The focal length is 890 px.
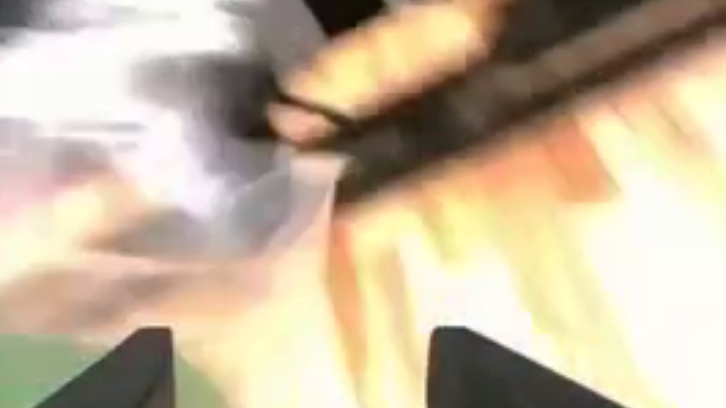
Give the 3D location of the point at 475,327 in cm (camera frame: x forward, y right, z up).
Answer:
(52.5, 6.2, -7.1)

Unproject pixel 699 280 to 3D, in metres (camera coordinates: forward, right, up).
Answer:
(0.486, 0.168, -0.040)

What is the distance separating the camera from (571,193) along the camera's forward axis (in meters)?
0.556

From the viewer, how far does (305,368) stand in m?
0.560

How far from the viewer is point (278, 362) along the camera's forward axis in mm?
571

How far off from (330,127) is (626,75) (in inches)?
7.90

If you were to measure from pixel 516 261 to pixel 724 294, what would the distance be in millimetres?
111

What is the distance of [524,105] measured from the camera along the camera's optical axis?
59.8 centimetres

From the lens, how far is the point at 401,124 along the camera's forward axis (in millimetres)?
630

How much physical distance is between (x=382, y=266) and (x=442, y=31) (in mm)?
203

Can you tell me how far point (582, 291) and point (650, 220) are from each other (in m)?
0.055

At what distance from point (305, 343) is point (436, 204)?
0.410 feet

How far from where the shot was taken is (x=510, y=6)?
640 mm

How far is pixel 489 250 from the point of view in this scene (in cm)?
55.5

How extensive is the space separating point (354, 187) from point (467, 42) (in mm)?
135

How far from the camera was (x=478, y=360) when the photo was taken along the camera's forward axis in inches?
3.80

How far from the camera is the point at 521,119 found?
60.1cm

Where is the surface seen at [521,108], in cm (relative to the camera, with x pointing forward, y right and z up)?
(59.8, 9.9, 6.1)
